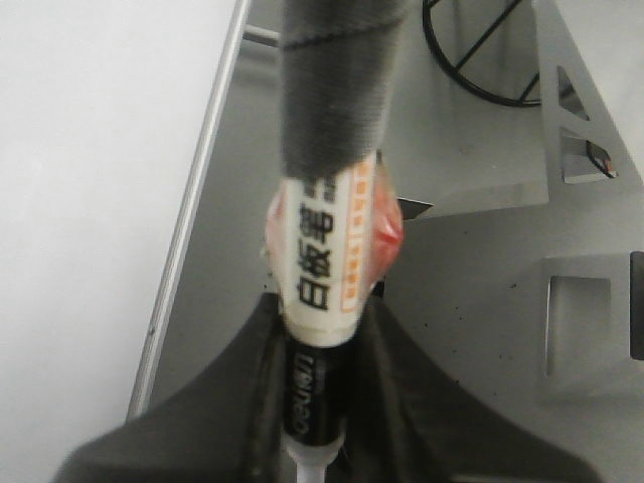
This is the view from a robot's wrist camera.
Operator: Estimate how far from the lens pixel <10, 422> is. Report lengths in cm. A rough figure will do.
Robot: about 27 cm
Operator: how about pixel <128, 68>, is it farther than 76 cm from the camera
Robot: nope
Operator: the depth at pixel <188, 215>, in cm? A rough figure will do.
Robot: about 38 cm
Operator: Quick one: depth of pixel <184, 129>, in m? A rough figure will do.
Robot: about 0.38 m
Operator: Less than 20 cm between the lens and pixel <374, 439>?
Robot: yep
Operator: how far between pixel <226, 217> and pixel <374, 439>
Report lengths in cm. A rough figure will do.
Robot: about 120 cm
